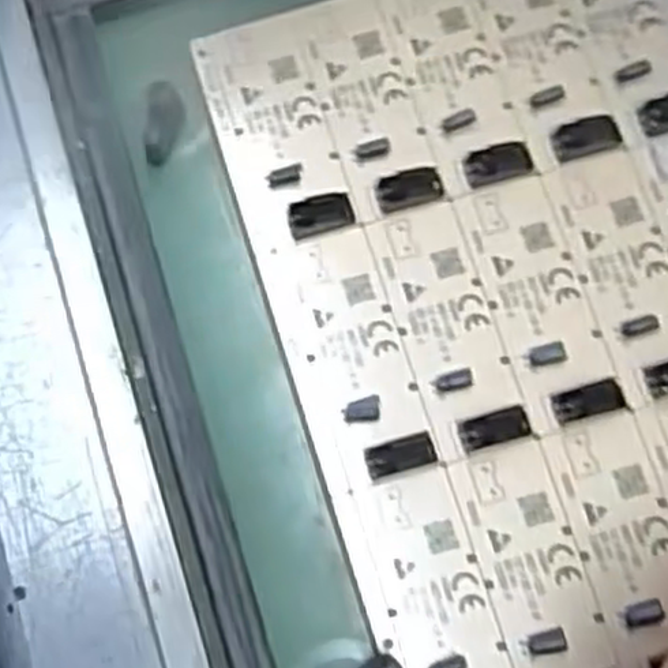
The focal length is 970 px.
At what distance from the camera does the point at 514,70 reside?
0.272 metres

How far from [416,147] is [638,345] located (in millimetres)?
76

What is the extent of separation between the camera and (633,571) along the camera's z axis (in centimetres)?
24.6

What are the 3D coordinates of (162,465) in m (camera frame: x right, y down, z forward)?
(-0.044, 0.034, 0.243)

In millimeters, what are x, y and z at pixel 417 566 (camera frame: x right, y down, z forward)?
(20, 57, 243)

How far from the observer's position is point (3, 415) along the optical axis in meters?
0.231

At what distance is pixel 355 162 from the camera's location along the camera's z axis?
0.861 ft

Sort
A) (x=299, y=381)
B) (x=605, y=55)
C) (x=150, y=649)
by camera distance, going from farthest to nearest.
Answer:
(x=605, y=55)
(x=299, y=381)
(x=150, y=649)

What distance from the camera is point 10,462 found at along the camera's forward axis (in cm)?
22.9

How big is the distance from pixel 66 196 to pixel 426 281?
9.8 cm

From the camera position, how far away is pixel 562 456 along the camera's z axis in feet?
0.823

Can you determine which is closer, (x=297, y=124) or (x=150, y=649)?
(x=150, y=649)

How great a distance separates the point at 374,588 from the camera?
24.1 centimetres

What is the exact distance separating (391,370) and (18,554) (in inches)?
4.09

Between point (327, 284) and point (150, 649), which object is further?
point (327, 284)

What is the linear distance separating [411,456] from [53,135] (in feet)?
0.419

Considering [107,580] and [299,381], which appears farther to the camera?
[299,381]

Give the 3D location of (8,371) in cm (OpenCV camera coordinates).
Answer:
(-8.2, 1.0, 23.3)

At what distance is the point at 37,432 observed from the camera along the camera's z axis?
0.231 m

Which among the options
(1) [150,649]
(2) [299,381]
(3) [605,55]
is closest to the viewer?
(1) [150,649]

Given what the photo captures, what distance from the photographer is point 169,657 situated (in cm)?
22.7

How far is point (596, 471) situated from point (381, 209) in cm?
8.5

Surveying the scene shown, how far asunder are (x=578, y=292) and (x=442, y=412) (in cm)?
4.8
